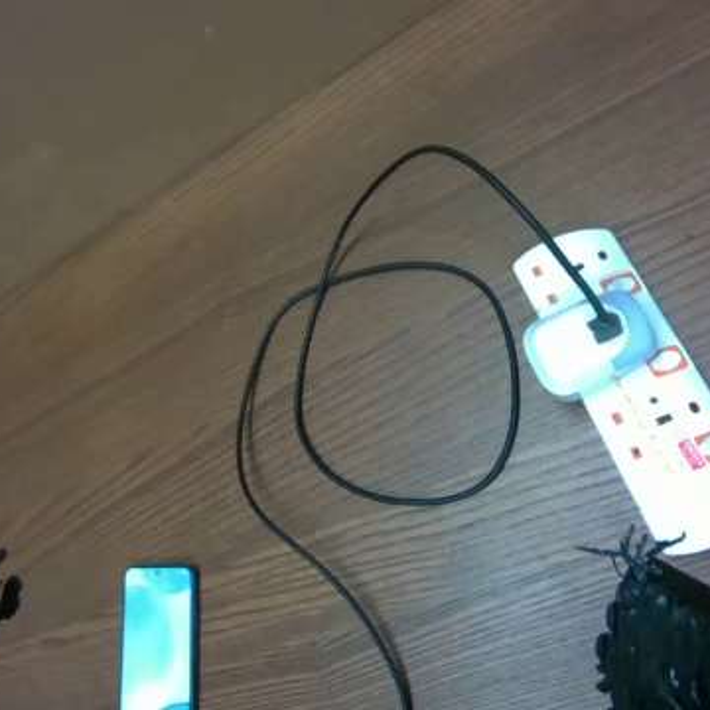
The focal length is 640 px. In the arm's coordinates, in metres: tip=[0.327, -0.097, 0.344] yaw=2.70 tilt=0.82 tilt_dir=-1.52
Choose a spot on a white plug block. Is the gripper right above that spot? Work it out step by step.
White plug block: pixel (685, 464)
Going straight down, the gripper lands at: (567, 546)
Offset right in the image: about 0.070 m
Offset up in the image: about 0.045 m
Image right, in the arm's axes = (cos(yaw), sin(yaw)) = (cos(2.70), sin(2.70)) = (-0.904, 0.427)
Image up, in the arm's axes = (-sin(yaw), cos(yaw)) = (-0.427, -0.904)
Move = offset right * image right + offset up * image up = 0.070 * (-0.904, 0.427) + 0.045 * (-0.427, -0.904) = (-0.082, -0.011) m
Goal = tip + move = (0.327, -0.097) + (-0.082, -0.011) = (0.245, -0.108) m
Distance to move = sqrt((-0.082)^2 + (-0.011)^2) = 0.083 m
Lined up (within 0.02 m)? 0.083 >= 0.02, so no
